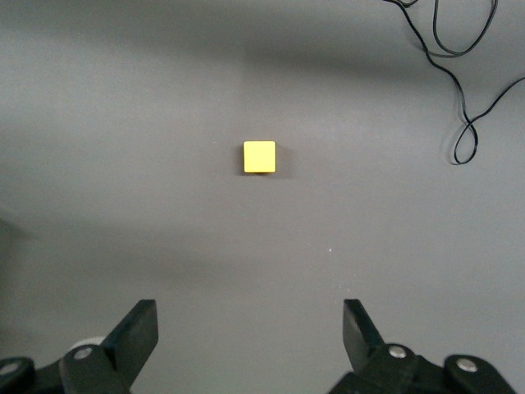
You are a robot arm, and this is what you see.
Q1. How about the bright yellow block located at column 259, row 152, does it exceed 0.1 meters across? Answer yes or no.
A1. No.

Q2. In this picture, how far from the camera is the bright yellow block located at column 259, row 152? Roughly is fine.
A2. 0.52 meters.

